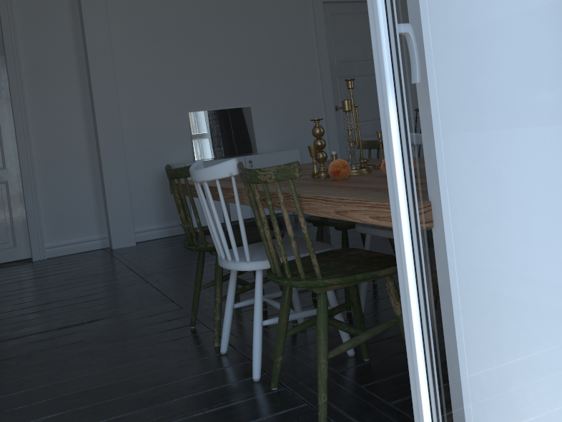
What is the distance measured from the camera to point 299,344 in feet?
9.13

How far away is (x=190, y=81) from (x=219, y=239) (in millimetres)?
4254

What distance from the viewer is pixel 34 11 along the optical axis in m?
5.80

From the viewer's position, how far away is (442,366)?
14.1 metres

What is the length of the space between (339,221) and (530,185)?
13.5 metres

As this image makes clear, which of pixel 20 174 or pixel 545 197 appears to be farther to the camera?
pixel 545 197

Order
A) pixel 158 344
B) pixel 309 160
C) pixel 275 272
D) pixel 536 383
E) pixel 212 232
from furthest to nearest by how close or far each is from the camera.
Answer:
pixel 536 383
pixel 309 160
pixel 158 344
pixel 212 232
pixel 275 272

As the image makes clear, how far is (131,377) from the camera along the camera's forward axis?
2.64 meters

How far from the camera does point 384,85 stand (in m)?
1.25

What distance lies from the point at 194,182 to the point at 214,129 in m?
4.11

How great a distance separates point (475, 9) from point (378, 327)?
1463cm

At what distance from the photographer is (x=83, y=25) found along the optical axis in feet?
19.2

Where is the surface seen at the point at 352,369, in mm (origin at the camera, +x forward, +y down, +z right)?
(2435, 593, 268)

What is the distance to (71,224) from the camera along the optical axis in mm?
6084

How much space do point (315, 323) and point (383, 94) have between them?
1.27m

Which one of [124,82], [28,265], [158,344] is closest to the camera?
[158,344]

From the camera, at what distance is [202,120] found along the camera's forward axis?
6533mm

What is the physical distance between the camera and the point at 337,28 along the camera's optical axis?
720 centimetres

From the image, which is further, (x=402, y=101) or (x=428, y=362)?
(x=402, y=101)

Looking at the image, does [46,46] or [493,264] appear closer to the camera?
[46,46]

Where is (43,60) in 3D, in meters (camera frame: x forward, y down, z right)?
(5.87, -1.43, -2.25)

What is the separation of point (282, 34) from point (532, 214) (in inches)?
419

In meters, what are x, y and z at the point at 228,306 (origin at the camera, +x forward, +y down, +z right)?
(2.73, 0.40, -0.22)
